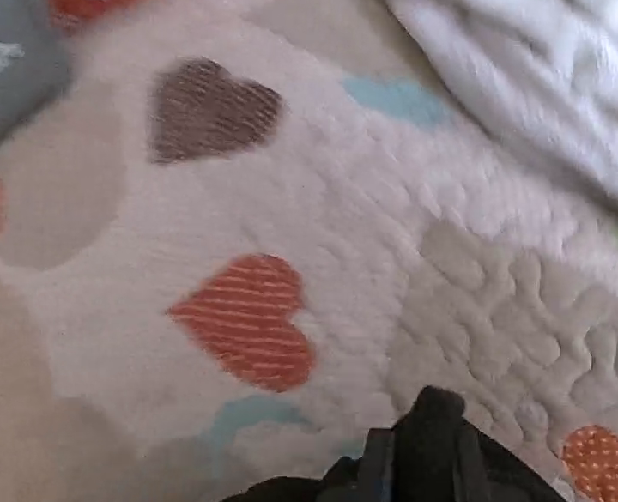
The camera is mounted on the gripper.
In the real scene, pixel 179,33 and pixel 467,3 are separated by 17.1 cm, point to point.
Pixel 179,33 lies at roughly 30.4 cm from the camera.
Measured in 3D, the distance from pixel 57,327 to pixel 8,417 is 4.6 cm.
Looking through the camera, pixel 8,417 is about 19.3 cm away.
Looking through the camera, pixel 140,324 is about 21.5 cm away.
